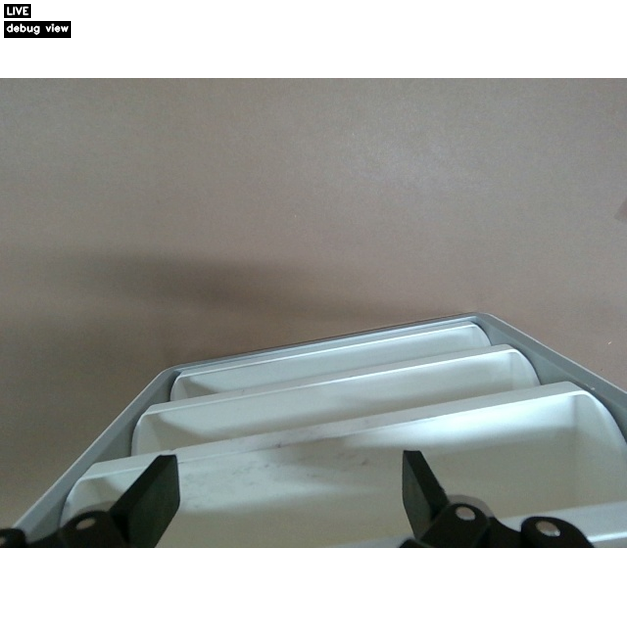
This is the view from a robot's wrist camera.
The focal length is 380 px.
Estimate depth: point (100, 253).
30.3 cm
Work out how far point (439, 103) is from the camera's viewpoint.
27.8 cm
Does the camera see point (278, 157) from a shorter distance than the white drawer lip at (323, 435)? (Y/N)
N
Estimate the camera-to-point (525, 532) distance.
9.5 cm
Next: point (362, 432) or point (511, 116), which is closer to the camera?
Point (362, 432)
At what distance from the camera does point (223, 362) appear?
32.3 cm
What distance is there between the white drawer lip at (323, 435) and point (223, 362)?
16.5 cm
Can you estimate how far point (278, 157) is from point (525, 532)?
27.2 cm
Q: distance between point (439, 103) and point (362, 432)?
24.4 cm
